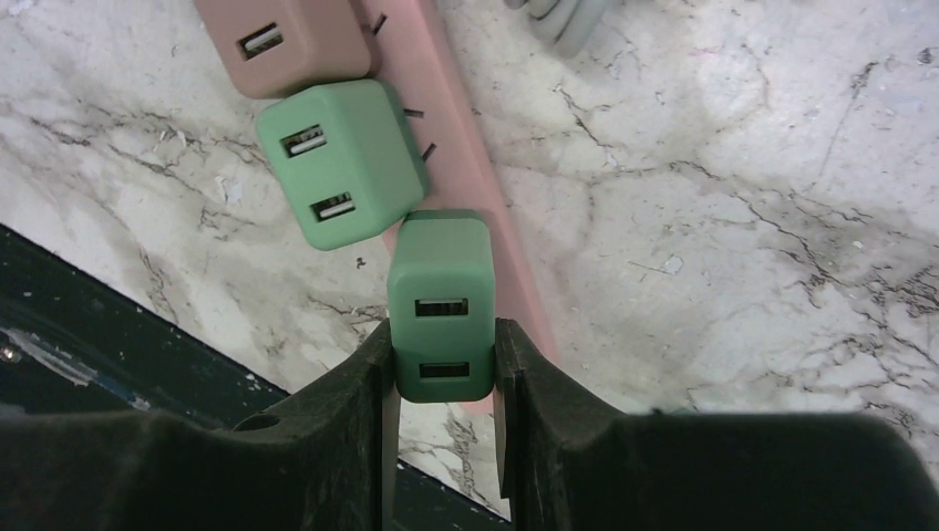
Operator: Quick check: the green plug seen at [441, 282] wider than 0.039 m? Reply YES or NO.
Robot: NO.
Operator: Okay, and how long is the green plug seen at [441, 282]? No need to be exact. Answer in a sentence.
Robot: In real life, the green plug seen at [441, 282] is about 0.05 m long.
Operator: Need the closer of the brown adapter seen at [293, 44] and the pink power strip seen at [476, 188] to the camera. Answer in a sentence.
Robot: In this photo, of the brown adapter seen at [293, 44] and the pink power strip seen at [476, 188], the one closer to the camera is the brown adapter.
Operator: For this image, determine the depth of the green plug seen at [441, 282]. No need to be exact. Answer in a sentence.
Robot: Looking through the camera, the green plug seen at [441, 282] is about 0.11 m away.
